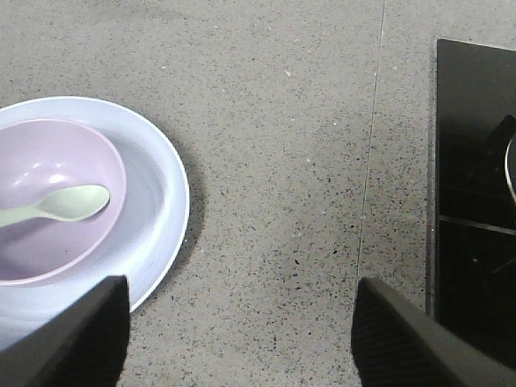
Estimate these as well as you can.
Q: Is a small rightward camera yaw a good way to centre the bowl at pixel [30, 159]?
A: no
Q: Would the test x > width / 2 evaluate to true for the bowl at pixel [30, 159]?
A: no
